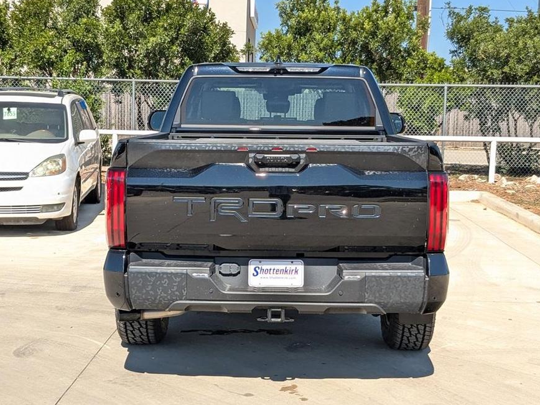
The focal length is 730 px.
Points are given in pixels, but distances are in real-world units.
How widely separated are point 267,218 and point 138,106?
12.0m

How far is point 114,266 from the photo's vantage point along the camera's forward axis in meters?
4.27

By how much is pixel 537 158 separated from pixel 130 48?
9519 mm

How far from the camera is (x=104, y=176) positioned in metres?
15.1

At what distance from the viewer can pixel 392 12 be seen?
1774cm

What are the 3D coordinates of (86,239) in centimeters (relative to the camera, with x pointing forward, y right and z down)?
(936, -234, 47)

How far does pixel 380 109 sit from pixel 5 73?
12.9 meters

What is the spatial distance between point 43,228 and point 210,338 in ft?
17.4

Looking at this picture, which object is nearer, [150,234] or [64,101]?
[150,234]

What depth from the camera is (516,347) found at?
5.47 m

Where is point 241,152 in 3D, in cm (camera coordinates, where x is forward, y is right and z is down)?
(417, -16, -29)

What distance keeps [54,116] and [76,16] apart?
897cm

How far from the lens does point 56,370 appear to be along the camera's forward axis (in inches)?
190

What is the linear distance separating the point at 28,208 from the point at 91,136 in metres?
1.33

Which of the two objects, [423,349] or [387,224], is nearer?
[387,224]

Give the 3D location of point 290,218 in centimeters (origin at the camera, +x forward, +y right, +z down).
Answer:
(418, 12, 9)

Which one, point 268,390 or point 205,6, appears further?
point 205,6

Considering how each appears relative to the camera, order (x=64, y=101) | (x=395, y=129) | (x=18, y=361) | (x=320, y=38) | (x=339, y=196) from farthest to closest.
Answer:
1. (x=320, y=38)
2. (x=64, y=101)
3. (x=395, y=129)
4. (x=18, y=361)
5. (x=339, y=196)

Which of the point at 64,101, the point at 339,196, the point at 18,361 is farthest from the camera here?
the point at 64,101

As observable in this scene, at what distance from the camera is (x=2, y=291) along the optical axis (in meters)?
6.78

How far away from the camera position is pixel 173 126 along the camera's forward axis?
18.9 ft

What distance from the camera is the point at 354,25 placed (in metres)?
17.2

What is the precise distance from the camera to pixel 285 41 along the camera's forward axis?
1737cm
